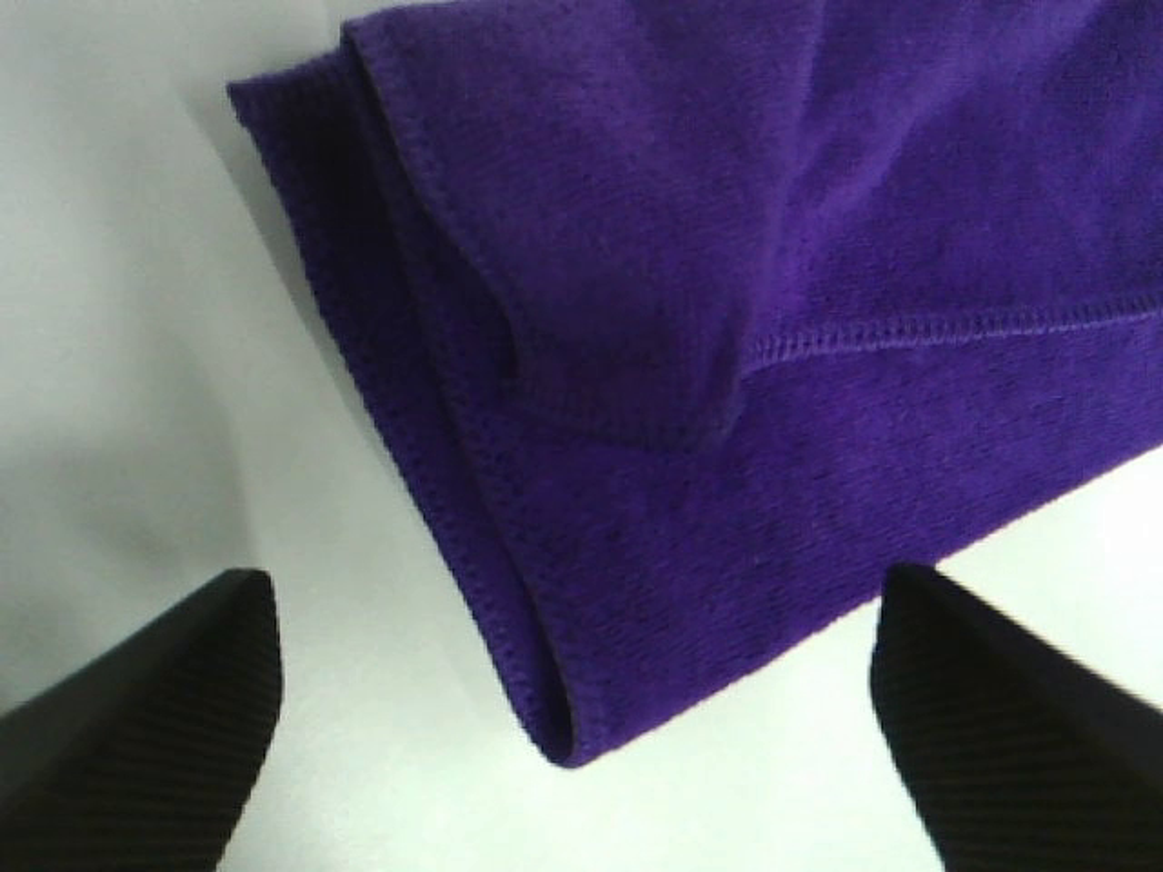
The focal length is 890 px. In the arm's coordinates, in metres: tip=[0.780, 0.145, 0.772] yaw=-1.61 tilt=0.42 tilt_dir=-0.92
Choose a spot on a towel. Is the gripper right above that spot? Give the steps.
Towel: at (727, 326)
Going straight down, the gripper lands at: (508, 562)
Gap right in the image ≈ 0.033 m
Gap up in the image ≈ 0.041 m
Image right, in the arm's axes = (cos(yaw), sin(yaw)) = (cos(-1.61), sin(-1.61)) = (-0.039, -0.999)
Image up, in the arm's axes = (-sin(yaw), cos(yaw)) = (0.999, -0.039)
Move = gap right × image right + gap up × image up = 0.033 × (-0.039, -0.999) + 0.041 × (0.999, -0.039) = (0.040, -0.035) m
Target = tip + move = (0.780, 0.145) + (0.040, -0.035) = (0.820, 0.110) m
Length of the move = √(0.040² + (-0.035)²) = 0.053 m
Lined up (within 0.02 m)? 0.053 ≥ 0.02, so no
